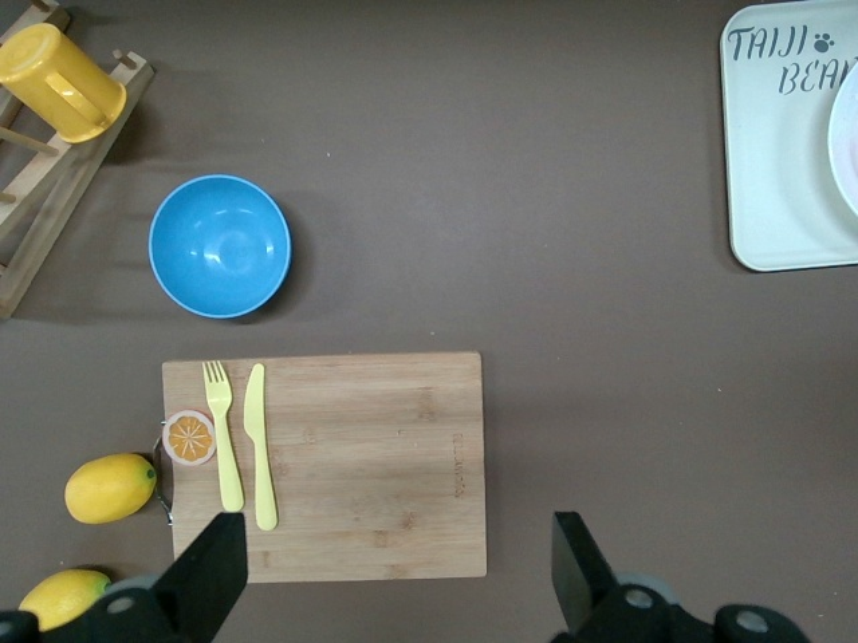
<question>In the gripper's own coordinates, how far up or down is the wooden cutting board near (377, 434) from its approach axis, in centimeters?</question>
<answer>Down: 8.1 centimeters.</answer>
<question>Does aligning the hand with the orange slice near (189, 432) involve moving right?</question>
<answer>No.</answer>
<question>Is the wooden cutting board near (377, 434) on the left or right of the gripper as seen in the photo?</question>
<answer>Left.</answer>
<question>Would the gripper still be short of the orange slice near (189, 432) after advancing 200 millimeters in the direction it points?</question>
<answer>Yes.</answer>
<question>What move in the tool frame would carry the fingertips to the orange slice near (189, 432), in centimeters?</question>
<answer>Left: 24.1 centimeters / down: 7.8 centimeters / forward: 36.2 centimeters.</answer>
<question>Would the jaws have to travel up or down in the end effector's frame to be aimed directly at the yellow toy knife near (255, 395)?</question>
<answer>Down.</answer>
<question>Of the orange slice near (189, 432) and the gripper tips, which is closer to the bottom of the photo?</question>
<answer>The gripper tips.</answer>
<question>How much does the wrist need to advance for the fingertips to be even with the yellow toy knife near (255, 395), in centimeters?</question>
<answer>36.5 centimeters.</answer>
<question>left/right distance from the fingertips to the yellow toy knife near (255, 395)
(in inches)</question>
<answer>Left: 6.8 inches.</answer>
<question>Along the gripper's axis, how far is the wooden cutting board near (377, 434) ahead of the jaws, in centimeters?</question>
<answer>36.5 centimeters.</answer>
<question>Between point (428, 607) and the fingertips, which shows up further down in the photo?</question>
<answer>Point (428, 607).</answer>
